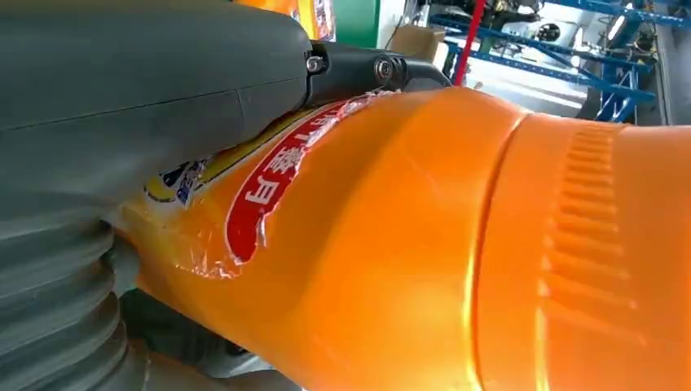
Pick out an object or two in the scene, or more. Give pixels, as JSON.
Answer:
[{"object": "bottle", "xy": [456, 245]}]

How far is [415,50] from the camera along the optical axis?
0.954 meters
